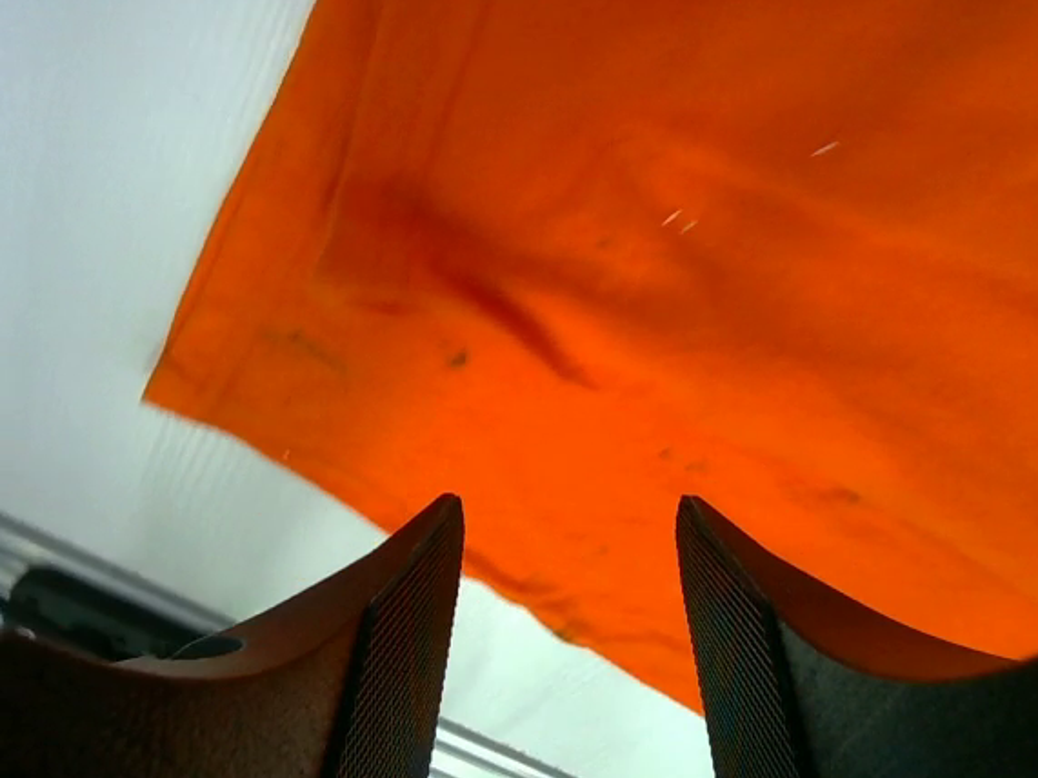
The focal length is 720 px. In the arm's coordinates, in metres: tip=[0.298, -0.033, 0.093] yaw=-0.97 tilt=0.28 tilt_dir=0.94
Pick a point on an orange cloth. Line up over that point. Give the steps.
Orange cloth: pixel (571, 260)
Spot straight below the gripper: (593, 350)
Error right in the image: about -0.006 m
Error up in the image: about 0.026 m
Image right, in the arm's axes = (cos(yaw), sin(yaw)) = (cos(-0.97), sin(-0.97)) = (0.565, -0.825)
Image up, in the arm's axes = (-sin(yaw), cos(yaw)) = (0.825, 0.565)
Move = error right * image right + error up * image up = -0.006 * (0.565, -0.825) + 0.026 * (0.825, 0.565) = (0.018, 0.020) m
New position = tip + move = (0.298, -0.033) + (0.018, 0.020) = (0.316, -0.013) m
Distance to move = sqrt(0.018^2 + 0.020^2) = 0.027 m
Already lined up (within 0.02 m)? 0.027 >= 0.02, so no
